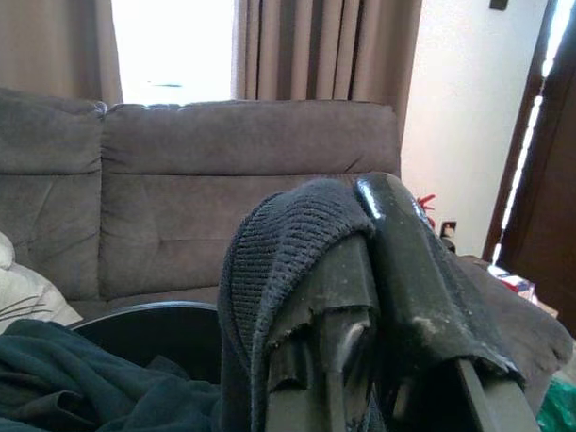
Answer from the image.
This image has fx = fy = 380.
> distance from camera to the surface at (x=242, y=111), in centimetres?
103.4 centimetres
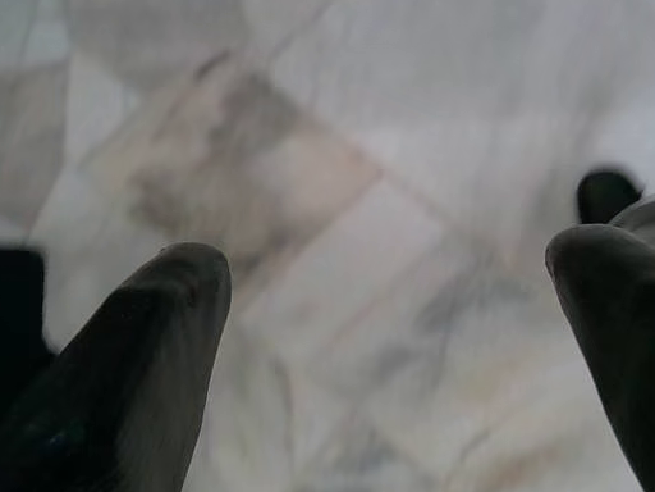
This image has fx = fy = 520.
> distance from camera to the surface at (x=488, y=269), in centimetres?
61.8 centimetres
